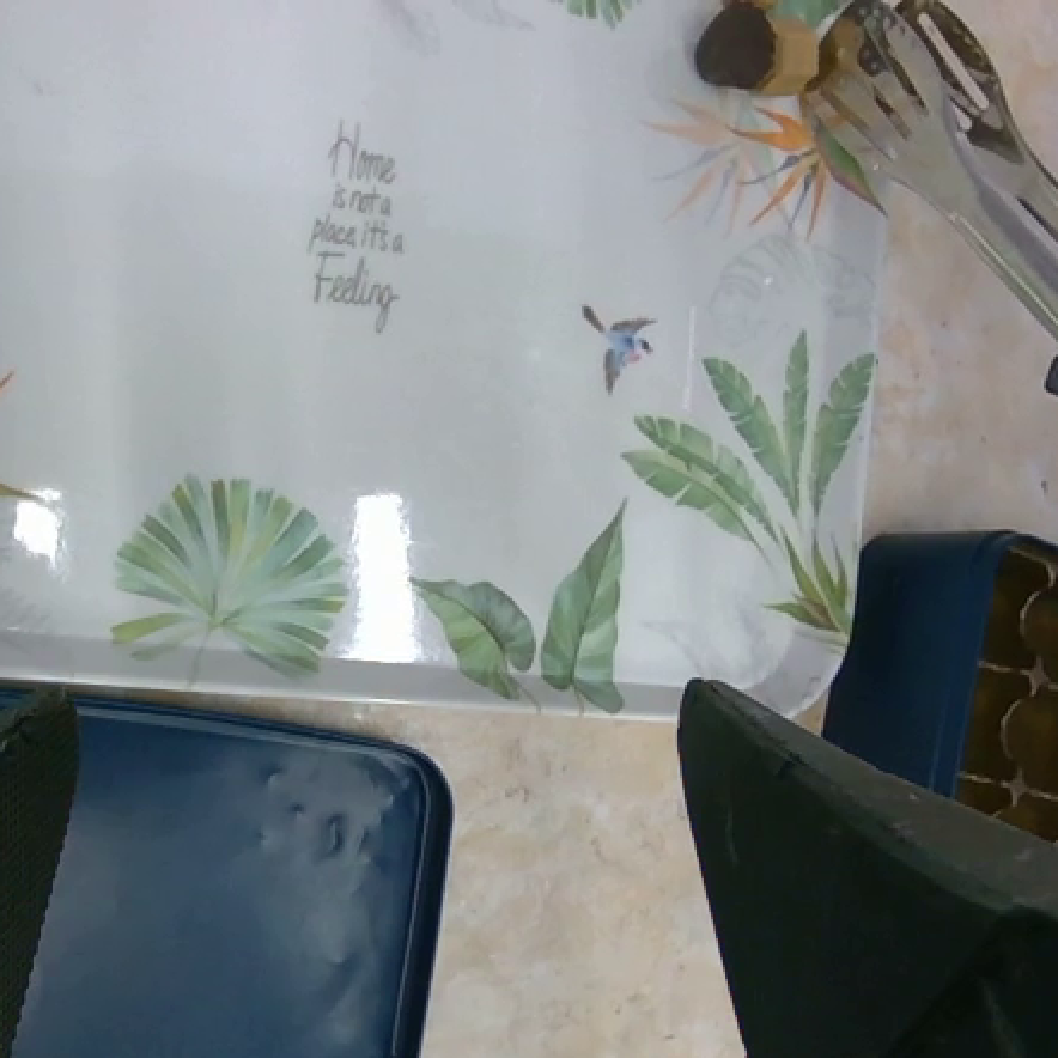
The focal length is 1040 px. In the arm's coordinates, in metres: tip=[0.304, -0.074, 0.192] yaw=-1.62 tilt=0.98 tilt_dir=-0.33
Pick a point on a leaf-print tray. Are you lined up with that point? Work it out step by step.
Leaf-print tray: pixel (230, 345)
Going straight down, the gripper lands at: (163, 672)
Gap right in the image ~ 0.019 m
Gap up in the image ~ 0.098 m
Image right, in the arm's axes = (cos(yaw), sin(yaw)) = (cos(-1.62), sin(-1.62)) = (-0.049, -0.999)
Image up, in the arm's axes = (-sin(yaw), cos(yaw)) = (0.999, -0.049)
Move = gap right * image right + gap up * image up = 0.019 * (-0.049, -0.999) + 0.098 * (0.999, -0.049) = (0.097, -0.024) m
Target = tip + move = (0.304, -0.074) + (0.097, -0.024) = (0.401, -0.098) m
Distance to move = sqrt(0.097**2 + (-0.024)**2) = 0.100 m
Lined up (within 0.02 m)? 0.100 >= 0.02, so no
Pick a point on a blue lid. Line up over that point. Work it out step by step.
Blue lid: pixel (230, 982)
Going straight down, the gripper lands at: (163, 672)
Gap right in the image ~ 0.026 m
Gap up in the image ~ -0.097 m
Image right, in the arm's axes = (cos(yaw), sin(yaw)) = (cos(-1.62), sin(-1.62)) = (-0.049, -0.999)
Image up, in the arm's axes = (-sin(yaw), cos(yaw)) = (0.999, -0.049)
Move = gap right * image right + gap up * image up = 0.026 * (-0.049, -0.999) + (-0.097) * (0.999, -0.049) = (-0.098, -0.021) m
Target = tip + move = (0.304, -0.074) + (-0.098, -0.021) = (0.206, -0.095) m
Distance to move = sqrt((-0.098)**2 + (-0.021)**2) = 0.100 m
Lined up to begin with (within 0.02 m)? 0.100 >= 0.02, so no
